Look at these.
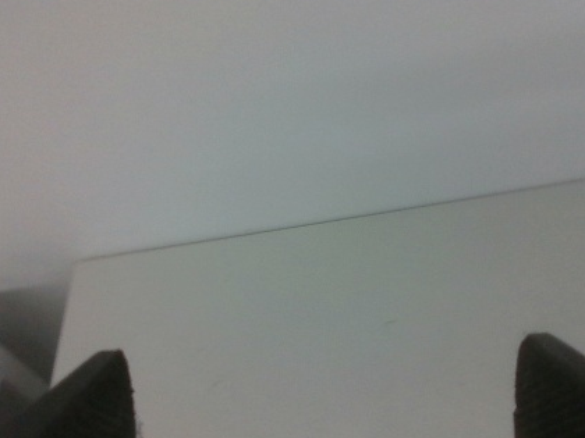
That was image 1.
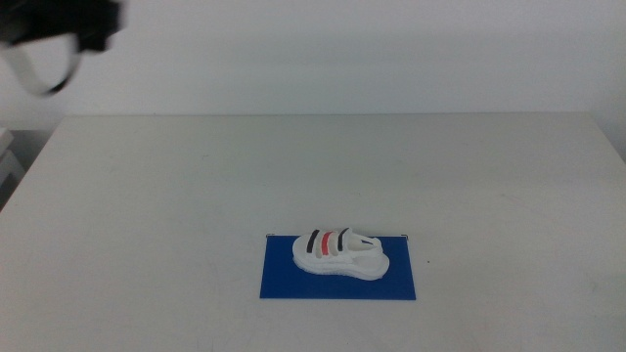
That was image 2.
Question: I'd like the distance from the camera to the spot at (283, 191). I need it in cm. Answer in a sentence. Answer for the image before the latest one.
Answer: The z-distance from the camera to the spot at (283, 191) is 57.2 cm.

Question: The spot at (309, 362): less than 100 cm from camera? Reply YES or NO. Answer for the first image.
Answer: YES.

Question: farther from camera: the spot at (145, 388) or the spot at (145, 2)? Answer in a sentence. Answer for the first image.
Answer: Of the spot at (145, 388) and the spot at (145, 2), the more distant from the viewpoint is the spot at (145, 388).

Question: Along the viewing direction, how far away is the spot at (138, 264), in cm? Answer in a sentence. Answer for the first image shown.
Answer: From where the picture was taken, the spot at (138, 264) is about 62.8 cm away.

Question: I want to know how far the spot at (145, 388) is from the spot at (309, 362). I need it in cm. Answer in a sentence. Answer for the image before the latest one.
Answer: The direct distance between the spot at (145, 388) and the spot at (309, 362) works out to 14.1 cm.

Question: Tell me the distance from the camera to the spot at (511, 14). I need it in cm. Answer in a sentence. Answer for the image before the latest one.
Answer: The camera is separated from the spot at (511, 14) by 44.2 cm.

